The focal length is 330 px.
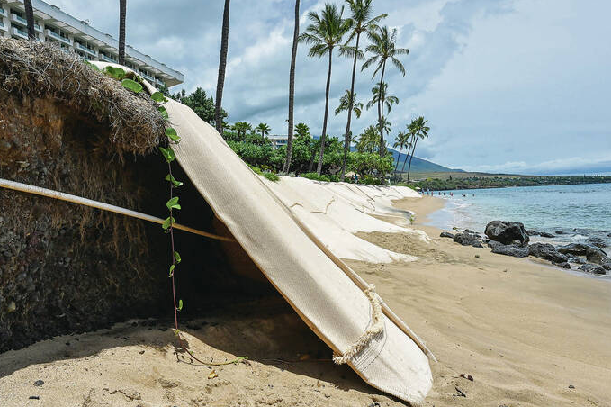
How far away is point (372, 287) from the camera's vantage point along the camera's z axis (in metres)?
3.14

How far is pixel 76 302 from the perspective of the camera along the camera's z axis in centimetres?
240

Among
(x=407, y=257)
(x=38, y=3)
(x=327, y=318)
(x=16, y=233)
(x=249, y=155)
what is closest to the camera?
(x=16, y=233)

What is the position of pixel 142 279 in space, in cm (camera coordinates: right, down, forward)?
(-144, 67, 295)

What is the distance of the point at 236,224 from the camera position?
8.51 feet

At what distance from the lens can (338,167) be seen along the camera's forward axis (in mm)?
41235

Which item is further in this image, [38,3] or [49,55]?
[38,3]

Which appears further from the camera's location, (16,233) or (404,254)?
(404,254)

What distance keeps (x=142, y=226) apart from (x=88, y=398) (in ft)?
4.85

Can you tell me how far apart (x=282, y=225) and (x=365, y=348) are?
1.16 m

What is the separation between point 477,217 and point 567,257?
42.9 feet

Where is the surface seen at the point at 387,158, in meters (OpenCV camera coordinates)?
(10.93, -5.97, 43.89)

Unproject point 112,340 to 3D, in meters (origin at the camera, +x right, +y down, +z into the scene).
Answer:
(-1.35, 0.96, 2.35)

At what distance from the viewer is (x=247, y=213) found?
2.66m

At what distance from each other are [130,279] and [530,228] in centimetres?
2022

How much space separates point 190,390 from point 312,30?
996 inches

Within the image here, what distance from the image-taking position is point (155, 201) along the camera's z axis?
303 cm

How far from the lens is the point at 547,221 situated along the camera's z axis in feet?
70.8

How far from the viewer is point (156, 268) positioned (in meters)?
3.06

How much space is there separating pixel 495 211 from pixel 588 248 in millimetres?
18607

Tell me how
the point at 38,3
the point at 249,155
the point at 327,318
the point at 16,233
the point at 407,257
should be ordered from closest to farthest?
the point at 16,233
the point at 327,318
the point at 407,257
the point at 249,155
the point at 38,3

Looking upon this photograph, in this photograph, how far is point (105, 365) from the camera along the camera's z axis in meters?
2.04

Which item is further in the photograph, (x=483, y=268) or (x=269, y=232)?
(x=483, y=268)
